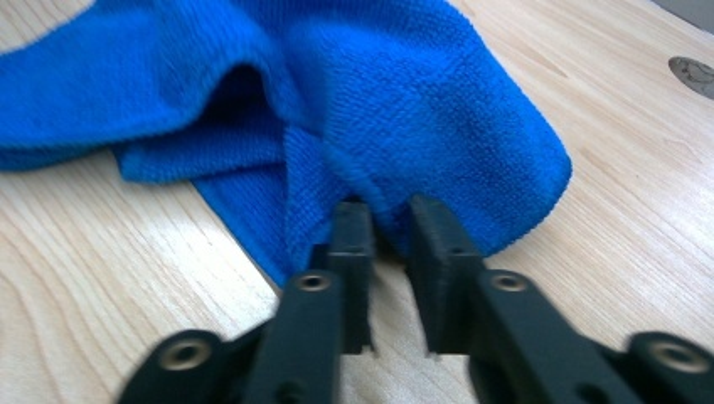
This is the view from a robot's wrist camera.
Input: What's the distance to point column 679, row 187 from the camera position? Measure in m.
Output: Depth: 0.183 meters.
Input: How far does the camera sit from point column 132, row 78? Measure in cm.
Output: 10.6 centimeters.
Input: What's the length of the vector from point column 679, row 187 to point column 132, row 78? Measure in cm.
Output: Best guess: 24.2 centimeters.
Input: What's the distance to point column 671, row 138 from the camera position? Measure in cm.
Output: Somewhere near 20.6 centimeters.
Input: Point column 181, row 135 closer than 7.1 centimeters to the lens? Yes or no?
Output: no
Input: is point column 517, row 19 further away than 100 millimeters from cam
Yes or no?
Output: yes
